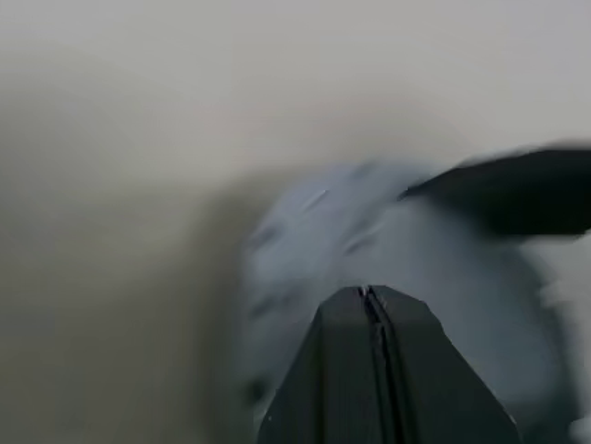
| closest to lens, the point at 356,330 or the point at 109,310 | The point at 356,330. |
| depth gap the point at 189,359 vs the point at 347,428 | 65 millimeters. |
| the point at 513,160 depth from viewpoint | 139 millimeters. |
